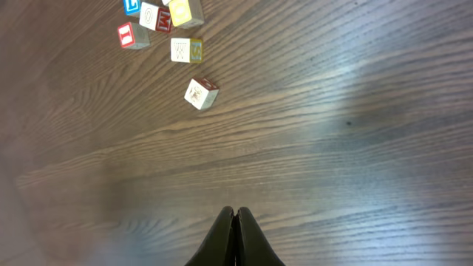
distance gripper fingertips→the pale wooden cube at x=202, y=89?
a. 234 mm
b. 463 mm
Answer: a
